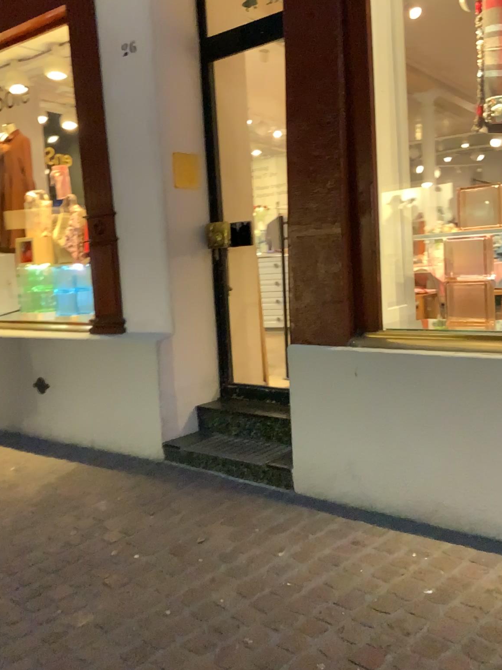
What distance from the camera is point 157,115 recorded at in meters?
3.89

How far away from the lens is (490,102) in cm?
290

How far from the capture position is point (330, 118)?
2988mm

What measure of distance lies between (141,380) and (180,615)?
6.00 ft

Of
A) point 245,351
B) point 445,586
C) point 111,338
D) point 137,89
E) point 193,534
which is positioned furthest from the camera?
point 245,351

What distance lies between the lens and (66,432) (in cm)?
445

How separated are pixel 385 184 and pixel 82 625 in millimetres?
2132

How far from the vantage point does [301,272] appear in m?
3.09

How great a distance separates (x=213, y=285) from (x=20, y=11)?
230 centimetres

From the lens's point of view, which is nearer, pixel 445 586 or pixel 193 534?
pixel 445 586

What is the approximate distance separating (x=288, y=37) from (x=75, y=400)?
2.53m

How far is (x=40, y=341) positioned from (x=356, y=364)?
2.43 metres

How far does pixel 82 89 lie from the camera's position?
4.14 meters

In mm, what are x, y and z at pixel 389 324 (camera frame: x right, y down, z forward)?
(619, -46, 3128)

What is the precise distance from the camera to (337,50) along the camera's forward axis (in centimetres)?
297

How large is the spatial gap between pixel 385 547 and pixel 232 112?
2.85 metres

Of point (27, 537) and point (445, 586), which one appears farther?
point (27, 537)

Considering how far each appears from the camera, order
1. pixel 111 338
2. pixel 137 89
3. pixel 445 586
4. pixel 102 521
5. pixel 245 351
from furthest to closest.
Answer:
pixel 245 351 → pixel 111 338 → pixel 137 89 → pixel 102 521 → pixel 445 586

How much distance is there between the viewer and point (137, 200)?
398cm

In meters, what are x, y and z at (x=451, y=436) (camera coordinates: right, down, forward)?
(0.79, 0.40, 2.78)

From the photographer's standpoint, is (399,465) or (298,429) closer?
(399,465)

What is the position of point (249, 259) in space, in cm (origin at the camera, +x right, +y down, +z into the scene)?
(-1, -47, 431)

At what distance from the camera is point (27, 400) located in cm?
471
